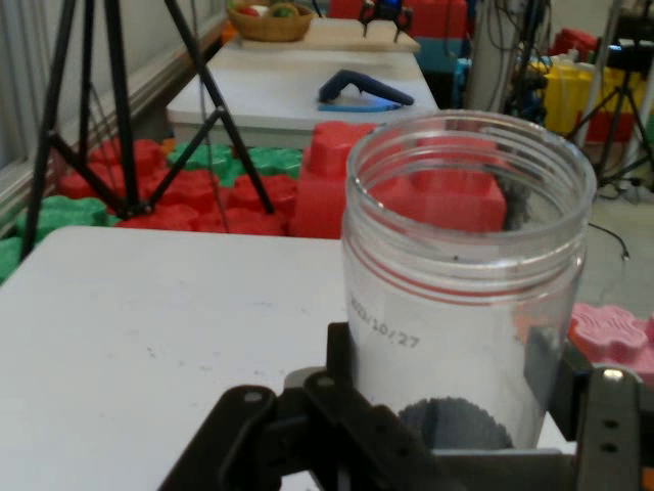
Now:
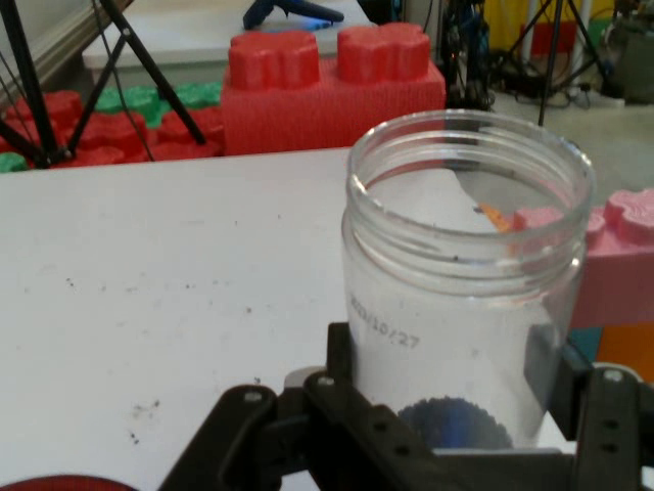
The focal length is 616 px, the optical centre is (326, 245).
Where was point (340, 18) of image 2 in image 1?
[410, 102]
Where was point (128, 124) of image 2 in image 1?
[203, 183]
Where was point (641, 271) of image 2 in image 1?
out of view
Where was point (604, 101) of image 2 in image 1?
[652, 199]
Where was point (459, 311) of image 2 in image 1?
moved
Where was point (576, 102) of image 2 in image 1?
[626, 196]
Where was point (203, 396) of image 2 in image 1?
out of view
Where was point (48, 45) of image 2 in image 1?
[134, 90]
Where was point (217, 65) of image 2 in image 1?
[290, 133]
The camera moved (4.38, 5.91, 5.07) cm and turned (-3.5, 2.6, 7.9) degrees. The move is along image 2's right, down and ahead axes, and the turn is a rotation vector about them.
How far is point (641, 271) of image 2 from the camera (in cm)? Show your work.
In image 1: out of view, so can't triangulate
Depth by eye ~ 101.4 cm
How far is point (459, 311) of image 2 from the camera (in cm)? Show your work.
In image 1: it moved, so can't triangulate
Depth by eye ~ 13.4 cm
